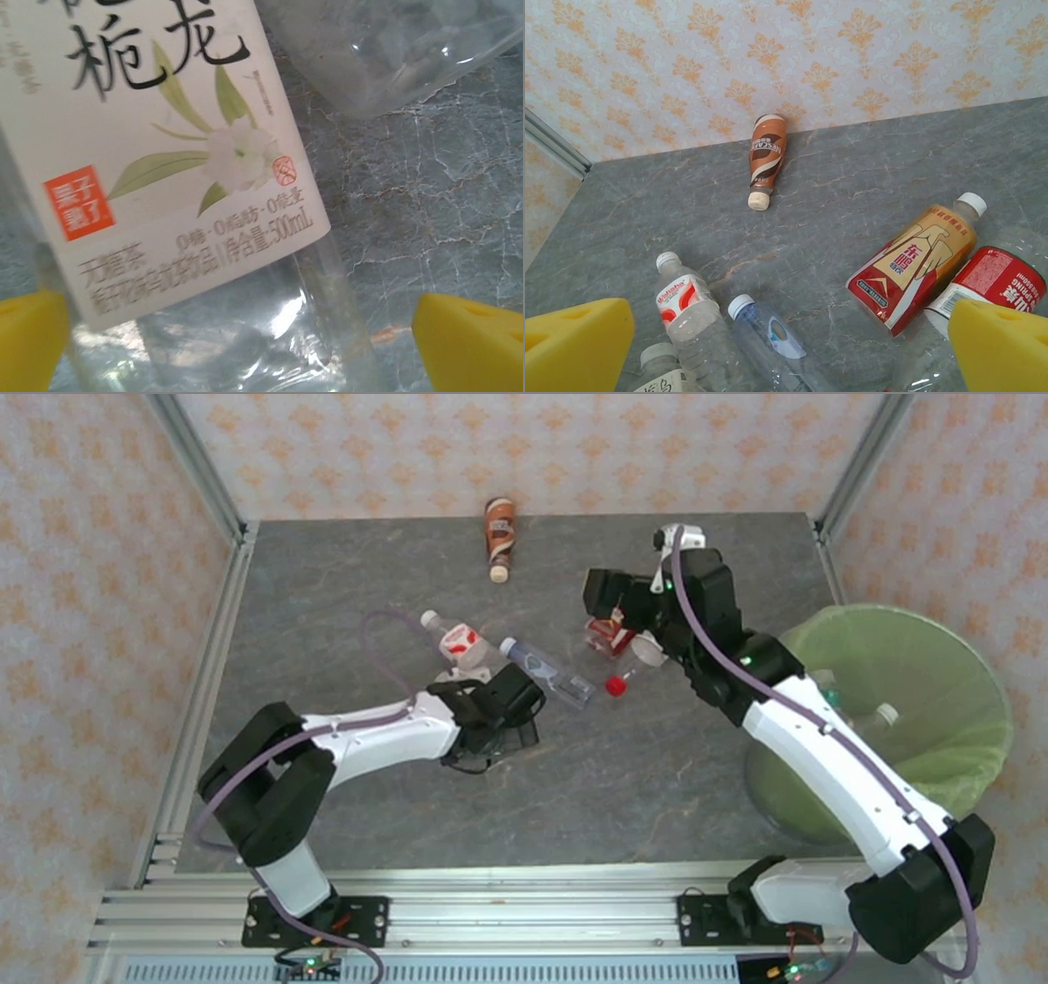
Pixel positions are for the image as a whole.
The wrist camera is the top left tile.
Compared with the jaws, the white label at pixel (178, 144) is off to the left.
